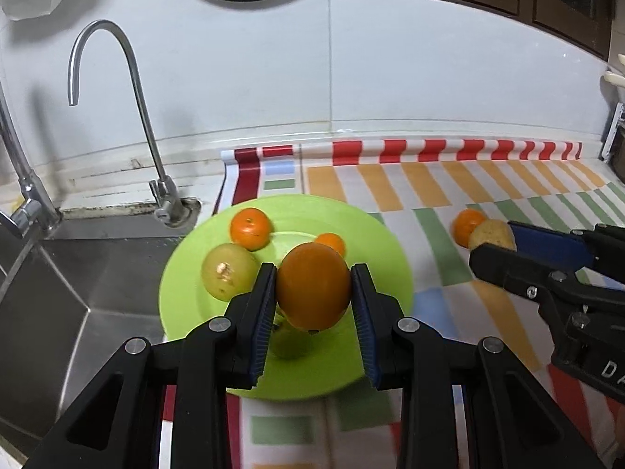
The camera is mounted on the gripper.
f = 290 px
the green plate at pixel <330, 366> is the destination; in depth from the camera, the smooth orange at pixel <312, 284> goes farther
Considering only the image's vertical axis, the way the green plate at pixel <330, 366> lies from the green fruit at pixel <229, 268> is down.
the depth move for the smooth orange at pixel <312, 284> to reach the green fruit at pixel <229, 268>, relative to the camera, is farther
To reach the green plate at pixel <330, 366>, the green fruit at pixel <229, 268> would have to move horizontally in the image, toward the right.
